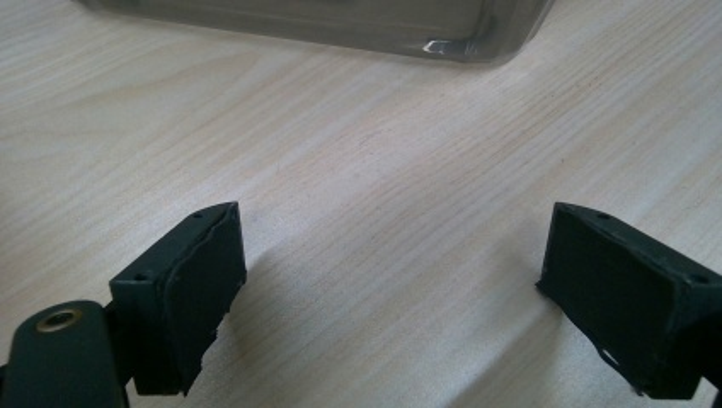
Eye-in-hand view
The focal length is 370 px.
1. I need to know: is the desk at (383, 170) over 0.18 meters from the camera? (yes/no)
no
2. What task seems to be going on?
The open gripper is over a wood-grain surface near a grey plastic object, but the exact task isn't clear.
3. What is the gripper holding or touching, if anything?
Nothing, it's empty
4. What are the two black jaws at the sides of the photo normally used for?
Gripping and picking up objects
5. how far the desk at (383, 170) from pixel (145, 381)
A straight line from the desk at (383, 170) to pixel (145, 381) would be 0.082 meters long.
